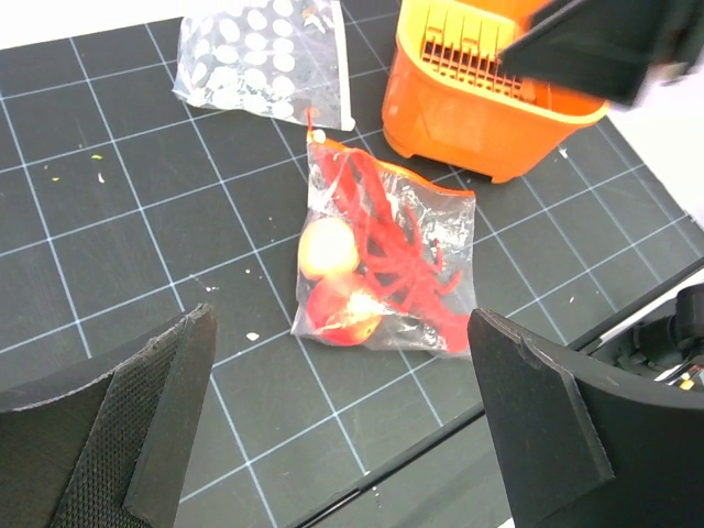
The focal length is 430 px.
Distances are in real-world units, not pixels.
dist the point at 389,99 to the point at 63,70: 0.445 m
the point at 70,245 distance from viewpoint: 0.495 m
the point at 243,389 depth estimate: 0.473 m
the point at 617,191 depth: 0.696 m
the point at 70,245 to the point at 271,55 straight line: 0.390 m
